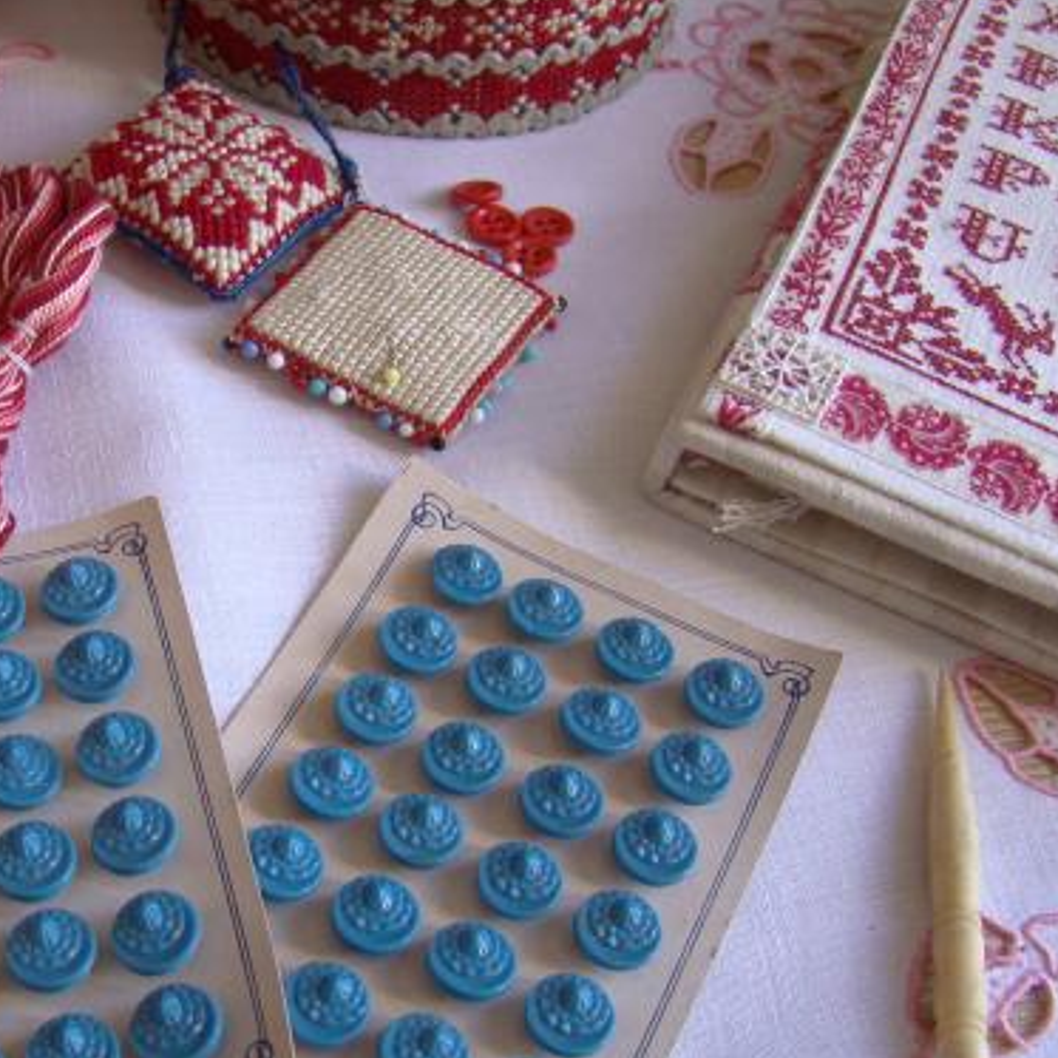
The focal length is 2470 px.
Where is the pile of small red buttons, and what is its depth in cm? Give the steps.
Position in the image: (511, 228)
Endpoints: (452, 191), (560, 259)
Size in pixels = √((560 - 452)² + (259 - 191)²) = 128 px
True size ≈ 2.4 cm
Distance from the camera = focal length × true size / size in pixels = 2470 × 2.4 / 128 = 46.3 cm
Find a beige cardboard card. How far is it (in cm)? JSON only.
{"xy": [492, 823], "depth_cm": 38.1}
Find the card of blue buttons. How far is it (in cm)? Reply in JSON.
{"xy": [500, 863], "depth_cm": 37.1}
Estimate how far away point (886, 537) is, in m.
0.403
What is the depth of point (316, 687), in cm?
39.4
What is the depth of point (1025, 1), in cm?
47.6
